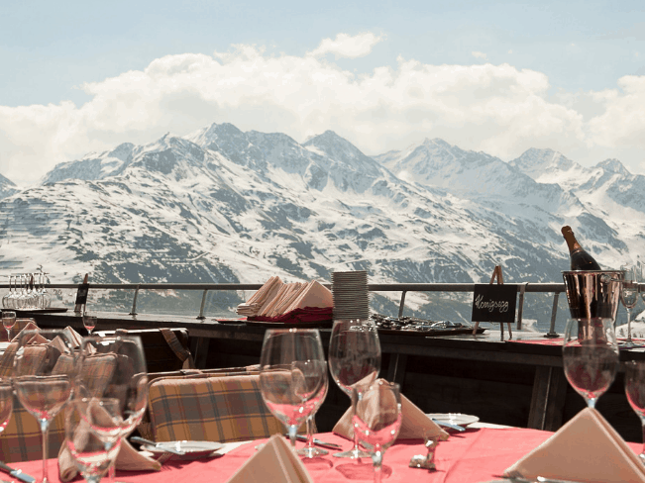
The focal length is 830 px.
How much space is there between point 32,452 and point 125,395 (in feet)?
2.81

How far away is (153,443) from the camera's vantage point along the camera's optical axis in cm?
157

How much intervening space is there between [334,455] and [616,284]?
1388 millimetres

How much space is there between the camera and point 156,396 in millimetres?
1933

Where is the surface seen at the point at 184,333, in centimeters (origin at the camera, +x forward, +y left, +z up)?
(357, 60, -40)

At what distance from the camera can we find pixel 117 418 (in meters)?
1.00

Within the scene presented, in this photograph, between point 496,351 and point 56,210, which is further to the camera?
point 56,210

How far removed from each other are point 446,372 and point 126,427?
2360mm

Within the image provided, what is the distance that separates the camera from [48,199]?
7607cm

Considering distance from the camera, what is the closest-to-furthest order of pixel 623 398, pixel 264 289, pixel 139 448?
1. pixel 139 448
2. pixel 623 398
3. pixel 264 289

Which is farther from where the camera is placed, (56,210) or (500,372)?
(56,210)

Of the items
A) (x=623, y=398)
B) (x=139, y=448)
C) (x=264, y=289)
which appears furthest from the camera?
(x=264, y=289)

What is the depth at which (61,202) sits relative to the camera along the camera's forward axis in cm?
7642

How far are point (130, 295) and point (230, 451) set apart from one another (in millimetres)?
4244

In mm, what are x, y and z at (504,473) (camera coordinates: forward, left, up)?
(1354, -288, -370)

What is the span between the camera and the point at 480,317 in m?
3.14

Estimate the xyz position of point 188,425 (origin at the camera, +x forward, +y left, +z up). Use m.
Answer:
(1.95, 0.32, -0.43)

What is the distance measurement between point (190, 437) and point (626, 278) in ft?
4.99

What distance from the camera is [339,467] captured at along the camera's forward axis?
4.75 ft

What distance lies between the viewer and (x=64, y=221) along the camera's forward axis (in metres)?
75.2

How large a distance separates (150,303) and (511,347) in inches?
130

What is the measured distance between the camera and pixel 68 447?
100cm

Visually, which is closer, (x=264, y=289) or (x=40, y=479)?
(x=40, y=479)
